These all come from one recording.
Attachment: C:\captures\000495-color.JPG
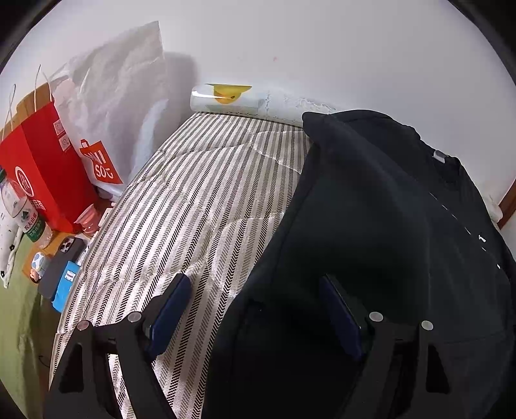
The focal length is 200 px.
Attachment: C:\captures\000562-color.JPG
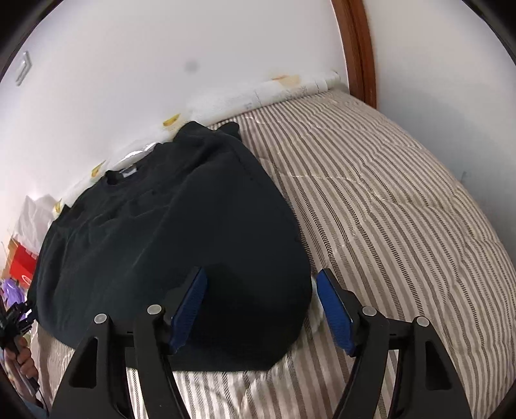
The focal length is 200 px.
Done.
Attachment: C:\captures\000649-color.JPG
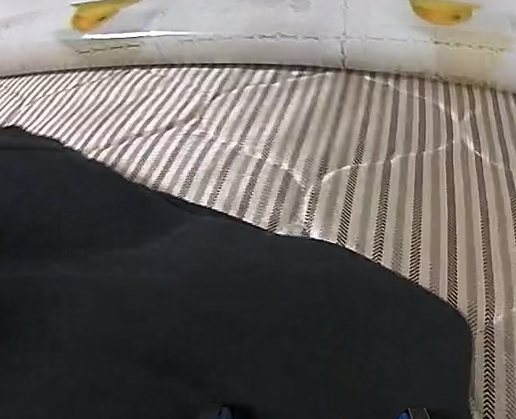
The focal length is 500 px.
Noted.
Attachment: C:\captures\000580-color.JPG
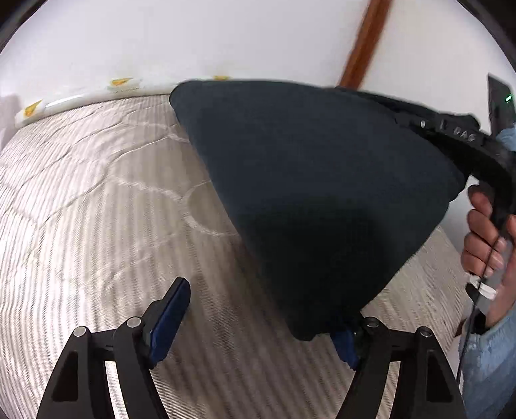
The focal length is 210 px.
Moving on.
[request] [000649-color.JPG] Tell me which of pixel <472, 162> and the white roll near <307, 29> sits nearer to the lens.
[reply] pixel <472, 162>
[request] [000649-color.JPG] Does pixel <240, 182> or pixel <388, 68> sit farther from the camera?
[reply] pixel <388, 68>
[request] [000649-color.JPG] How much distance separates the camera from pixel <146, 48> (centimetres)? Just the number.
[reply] 32.6
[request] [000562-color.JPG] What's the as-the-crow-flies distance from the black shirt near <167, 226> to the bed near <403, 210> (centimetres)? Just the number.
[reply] 19.2
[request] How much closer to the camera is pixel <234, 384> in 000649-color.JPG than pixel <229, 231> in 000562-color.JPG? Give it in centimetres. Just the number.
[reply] 2.2
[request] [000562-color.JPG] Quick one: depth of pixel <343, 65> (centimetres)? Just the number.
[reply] 33.6
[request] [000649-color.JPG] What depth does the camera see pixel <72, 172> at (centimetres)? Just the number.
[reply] 19.3
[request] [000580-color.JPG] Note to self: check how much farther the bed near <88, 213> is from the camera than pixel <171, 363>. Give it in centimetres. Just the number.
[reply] 5.0
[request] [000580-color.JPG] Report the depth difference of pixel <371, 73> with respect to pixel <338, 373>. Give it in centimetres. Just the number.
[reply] 39.8
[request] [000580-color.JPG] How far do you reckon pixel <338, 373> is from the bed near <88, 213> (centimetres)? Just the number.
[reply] 24.3
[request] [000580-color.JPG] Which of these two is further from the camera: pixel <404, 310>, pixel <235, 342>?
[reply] pixel <404, 310>
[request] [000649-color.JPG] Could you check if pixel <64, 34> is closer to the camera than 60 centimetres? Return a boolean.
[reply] true
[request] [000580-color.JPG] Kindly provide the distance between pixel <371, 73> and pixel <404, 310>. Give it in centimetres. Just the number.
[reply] 70.7
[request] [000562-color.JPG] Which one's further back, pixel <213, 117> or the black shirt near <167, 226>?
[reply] pixel <213, 117>
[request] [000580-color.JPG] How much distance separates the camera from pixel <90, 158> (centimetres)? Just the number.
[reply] 18.3
